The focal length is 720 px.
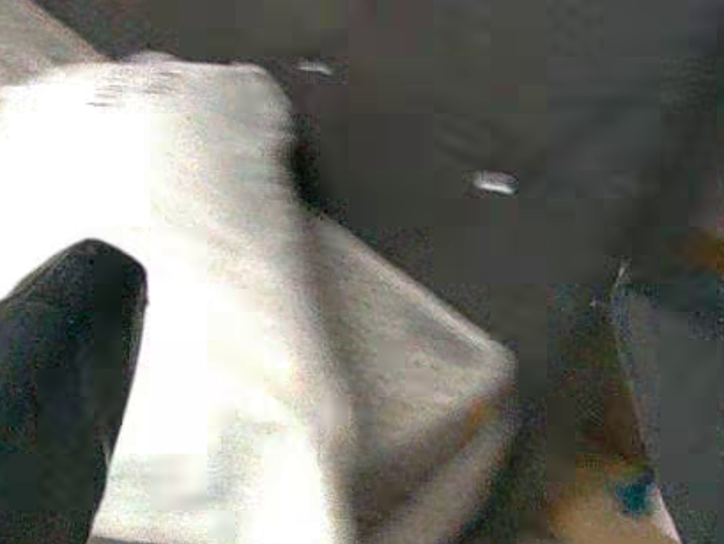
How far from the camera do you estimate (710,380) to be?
8.4 cm

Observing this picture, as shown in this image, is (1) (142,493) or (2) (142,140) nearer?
(1) (142,493)

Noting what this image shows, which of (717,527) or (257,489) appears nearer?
(717,527)

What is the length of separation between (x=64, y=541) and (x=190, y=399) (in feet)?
1.165

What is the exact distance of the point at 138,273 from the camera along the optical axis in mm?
100

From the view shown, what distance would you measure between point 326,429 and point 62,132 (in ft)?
1.157

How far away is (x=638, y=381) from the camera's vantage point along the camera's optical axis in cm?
10.3

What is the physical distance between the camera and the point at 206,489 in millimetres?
425

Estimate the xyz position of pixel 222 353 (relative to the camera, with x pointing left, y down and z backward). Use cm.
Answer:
(8.5, 4.9, -43.6)

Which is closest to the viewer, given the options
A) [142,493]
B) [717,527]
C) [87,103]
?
[717,527]

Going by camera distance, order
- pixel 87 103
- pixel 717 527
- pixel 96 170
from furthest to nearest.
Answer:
pixel 87 103 → pixel 96 170 → pixel 717 527

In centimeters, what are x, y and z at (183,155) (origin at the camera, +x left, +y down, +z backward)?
(14.7, -9.6, -58.2)

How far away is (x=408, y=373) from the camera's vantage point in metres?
0.656

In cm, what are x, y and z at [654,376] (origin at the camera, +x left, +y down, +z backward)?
(-3.8, 1.4, -9.7)

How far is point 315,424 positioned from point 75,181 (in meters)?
0.265

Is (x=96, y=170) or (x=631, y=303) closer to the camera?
(x=631, y=303)

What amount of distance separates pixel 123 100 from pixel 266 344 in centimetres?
32.3

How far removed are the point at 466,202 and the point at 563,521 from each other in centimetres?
52.4

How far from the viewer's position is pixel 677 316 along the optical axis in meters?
0.089

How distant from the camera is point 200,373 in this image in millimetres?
427

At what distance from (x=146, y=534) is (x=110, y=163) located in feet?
0.911

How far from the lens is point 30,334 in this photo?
0.232ft

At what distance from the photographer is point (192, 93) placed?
69.0cm
